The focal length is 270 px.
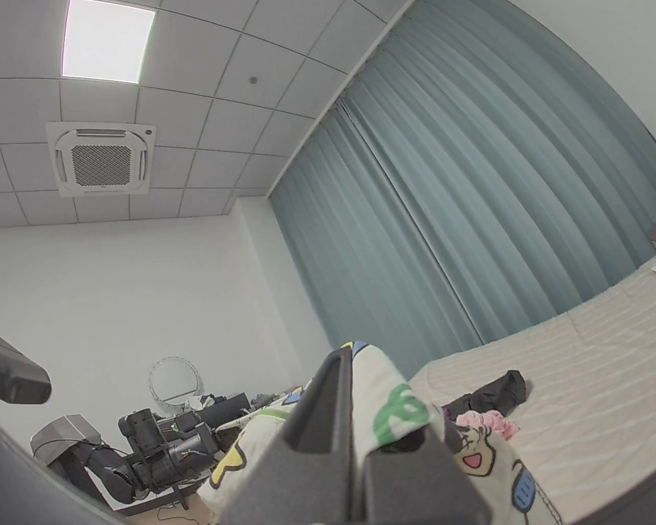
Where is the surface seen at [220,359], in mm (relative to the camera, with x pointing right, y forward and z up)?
(-1129, 2729, -1043)

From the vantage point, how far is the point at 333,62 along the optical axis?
1.94 metres

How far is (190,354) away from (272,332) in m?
0.94

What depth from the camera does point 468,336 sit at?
1.84m

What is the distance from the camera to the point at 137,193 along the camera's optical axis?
2.40m

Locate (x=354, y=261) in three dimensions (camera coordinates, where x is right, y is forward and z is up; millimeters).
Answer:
(257, 2578, 4)

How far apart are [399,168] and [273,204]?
2.01 m

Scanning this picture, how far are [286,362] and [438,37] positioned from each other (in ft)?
11.36

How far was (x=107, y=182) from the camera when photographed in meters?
2.05

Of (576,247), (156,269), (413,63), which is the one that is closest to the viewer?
(576,247)

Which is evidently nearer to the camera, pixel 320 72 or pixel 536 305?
pixel 536 305

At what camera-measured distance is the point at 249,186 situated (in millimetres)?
3214

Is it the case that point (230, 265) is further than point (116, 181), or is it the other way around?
point (230, 265)

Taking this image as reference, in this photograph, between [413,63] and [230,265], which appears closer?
[413,63]

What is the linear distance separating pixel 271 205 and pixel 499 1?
3.34 m

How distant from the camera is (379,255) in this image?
7.652ft

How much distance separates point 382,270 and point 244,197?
2.11 metres

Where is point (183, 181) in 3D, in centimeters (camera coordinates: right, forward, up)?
(-158.0, 261.2, 82.1)

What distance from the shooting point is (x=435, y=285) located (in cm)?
197.8

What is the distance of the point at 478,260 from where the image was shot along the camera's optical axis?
66.75 inches

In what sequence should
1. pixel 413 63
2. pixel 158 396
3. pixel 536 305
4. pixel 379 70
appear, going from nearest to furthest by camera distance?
pixel 536 305, pixel 413 63, pixel 379 70, pixel 158 396

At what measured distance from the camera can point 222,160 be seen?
8.466 ft

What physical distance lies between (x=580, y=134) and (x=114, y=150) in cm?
342.4
